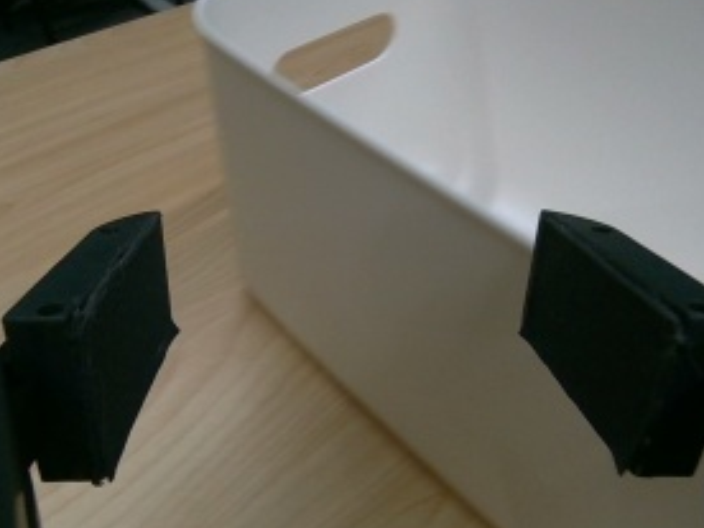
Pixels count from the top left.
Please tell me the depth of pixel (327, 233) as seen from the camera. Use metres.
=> Roughly 0.197 m.
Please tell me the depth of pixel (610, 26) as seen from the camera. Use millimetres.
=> Roughly 271 mm.
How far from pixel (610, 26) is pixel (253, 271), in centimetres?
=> Roughly 20.6 cm.
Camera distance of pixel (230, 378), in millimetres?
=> Roughly 264 mm.
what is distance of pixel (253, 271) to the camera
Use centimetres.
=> Roughly 26.9 cm.
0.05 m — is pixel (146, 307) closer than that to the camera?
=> No.
